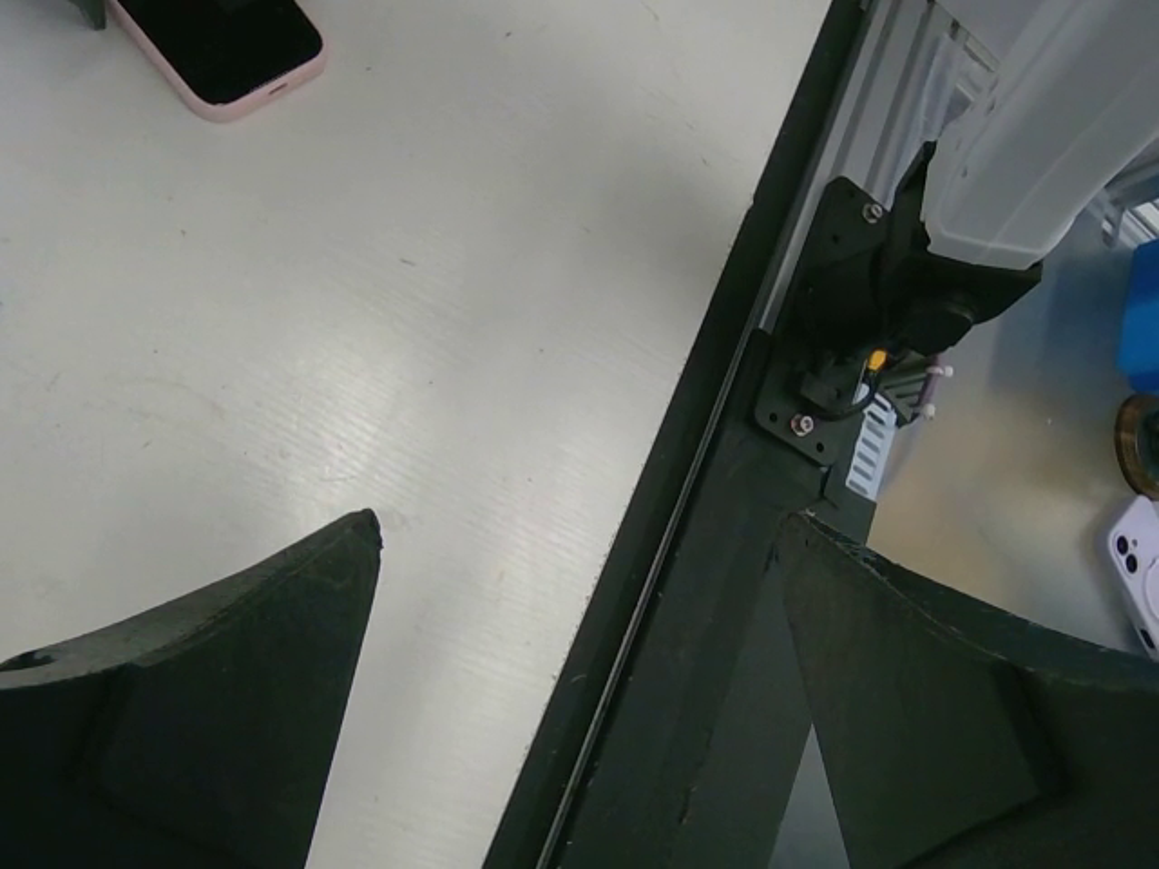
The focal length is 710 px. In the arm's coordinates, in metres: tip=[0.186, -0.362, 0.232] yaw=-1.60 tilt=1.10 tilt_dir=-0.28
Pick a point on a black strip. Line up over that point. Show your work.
Black strip: at (638, 551)
Where the gripper would land: (388, 544)
Gap right in the image ≈ 0.140 m
Gap up in the image ≈ -0.002 m
Image right, in the arm's axes = (cos(yaw), sin(yaw)) = (cos(-1.60), sin(-1.60)) = (-0.029, -1.000)
Image up, in the arm's axes = (-sin(yaw), cos(yaw)) = (1.000, -0.029)
Move = gap right · image right + gap up · image up = 0.140 · (-0.029, -1.000) + (-0.002) · (1.000, -0.029) = (-0.006, -0.140) m
New position = tip + move = (0.186, -0.362) + (-0.006, -0.140) = (0.180, -0.502) m
Distance to move = √((-0.006)² + (-0.140)²) = 0.140 m
Already lined up (within 0.02 m)? 0.140 ≥ 0.02, so no
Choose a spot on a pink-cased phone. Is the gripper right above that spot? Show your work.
Pink-cased phone: at (214, 113)
Where the gripper would land: (388, 544)
Gap right in the image ≈ -0.090 m
Gap up in the image ≈ 0.199 m
Image right, in the arm's axes = (cos(yaw), sin(yaw)) = (cos(-1.60), sin(-1.60)) = (-0.029, -1.000)
Image up, in the arm's axes = (-sin(yaw), cos(yaw)) = (1.000, -0.029)
Move = gap right · image right + gap up · image up = -0.090 · (-0.029, -1.000) + 0.199 · (1.000, -0.029) = (0.202, 0.084) m
New position = tip + move = (0.186, -0.362) + (0.202, 0.084) = (0.388, -0.278) m
Distance to move = √(0.202² + 0.084²) = 0.219 m
Lined up (within 0.02 m)? 0.219 ≥ 0.02, so no
